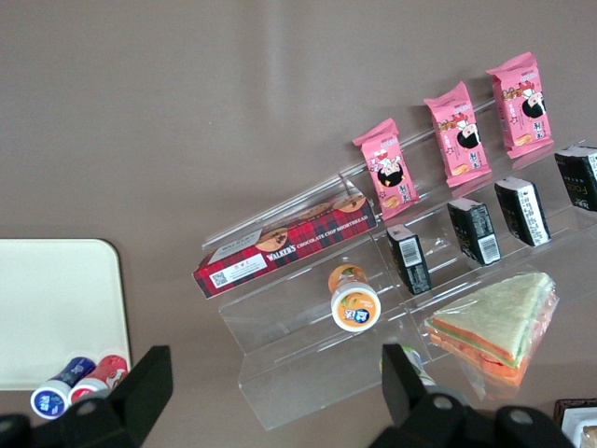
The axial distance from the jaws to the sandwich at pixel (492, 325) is 0.193 m.
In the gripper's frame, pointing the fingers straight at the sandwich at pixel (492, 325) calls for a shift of 0.197 m right and 0.072 m down.
